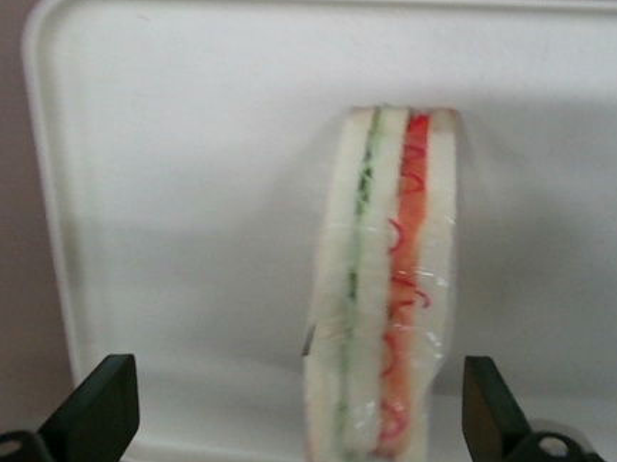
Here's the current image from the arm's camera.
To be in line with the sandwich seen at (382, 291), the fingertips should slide 2.4 cm right.
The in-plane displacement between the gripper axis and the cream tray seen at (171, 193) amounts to 7.4 cm left and 3.0 cm up.
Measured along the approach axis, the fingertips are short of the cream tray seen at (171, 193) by 11.8 cm.
